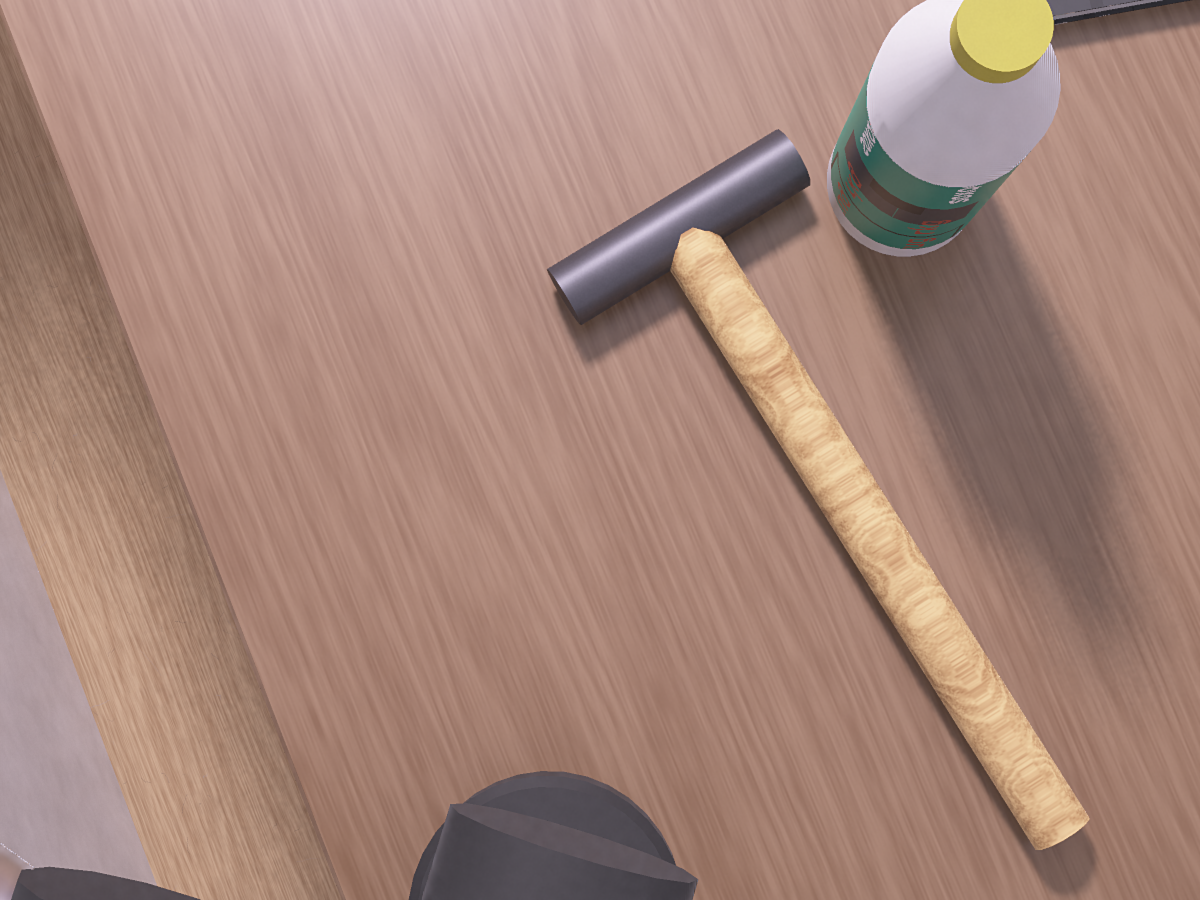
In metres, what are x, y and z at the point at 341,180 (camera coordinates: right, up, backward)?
(-0.108, 0.112, -0.797)

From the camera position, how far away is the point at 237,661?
5.010 ft

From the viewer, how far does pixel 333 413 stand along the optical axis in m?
0.787

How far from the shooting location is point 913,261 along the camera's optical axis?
31.21 inches

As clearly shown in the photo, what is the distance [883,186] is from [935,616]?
0.563ft

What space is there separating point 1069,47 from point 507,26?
23.5cm

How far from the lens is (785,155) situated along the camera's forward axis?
30.33 inches

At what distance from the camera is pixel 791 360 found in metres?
0.766

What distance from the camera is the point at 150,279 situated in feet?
2.601

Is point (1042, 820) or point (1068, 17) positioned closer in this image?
point (1042, 820)

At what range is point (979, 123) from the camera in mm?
630

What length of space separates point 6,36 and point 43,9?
2.722 feet

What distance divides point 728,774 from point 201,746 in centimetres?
84.0

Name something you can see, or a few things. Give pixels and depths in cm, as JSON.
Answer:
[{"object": "hammer", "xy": [821, 451], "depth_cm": 76.0}]

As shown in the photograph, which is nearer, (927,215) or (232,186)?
(927,215)

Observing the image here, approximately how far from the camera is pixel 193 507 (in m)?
0.784

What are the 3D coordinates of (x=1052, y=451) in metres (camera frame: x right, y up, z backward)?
(0.185, -0.001, -0.785)
